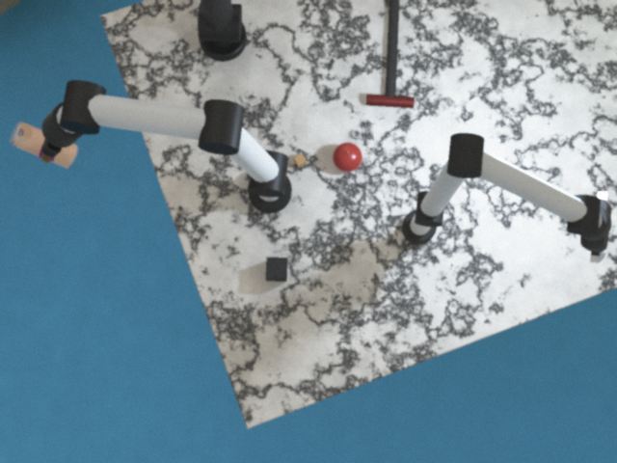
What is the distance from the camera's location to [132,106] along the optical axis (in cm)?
180.5

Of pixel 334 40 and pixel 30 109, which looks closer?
pixel 334 40

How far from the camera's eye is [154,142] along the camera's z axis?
88.57 inches

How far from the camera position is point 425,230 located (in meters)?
2.13

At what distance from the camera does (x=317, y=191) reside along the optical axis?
7.325 ft

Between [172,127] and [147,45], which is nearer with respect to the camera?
[172,127]

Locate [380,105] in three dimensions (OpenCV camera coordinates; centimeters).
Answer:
(16.7, -29.2, 226.2)

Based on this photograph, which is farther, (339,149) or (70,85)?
(339,149)

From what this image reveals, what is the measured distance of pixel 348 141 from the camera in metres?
2.26

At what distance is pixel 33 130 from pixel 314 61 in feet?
2.21

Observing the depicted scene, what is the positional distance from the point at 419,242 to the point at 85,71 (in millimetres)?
1311

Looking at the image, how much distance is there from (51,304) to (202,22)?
105.9 cm

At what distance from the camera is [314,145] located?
7.400 ft

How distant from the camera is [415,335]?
7.114 ft

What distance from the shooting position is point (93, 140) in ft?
9.56

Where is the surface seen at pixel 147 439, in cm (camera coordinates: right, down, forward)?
(-45.0, 58.3, 273.6)

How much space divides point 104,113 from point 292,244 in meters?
0.58
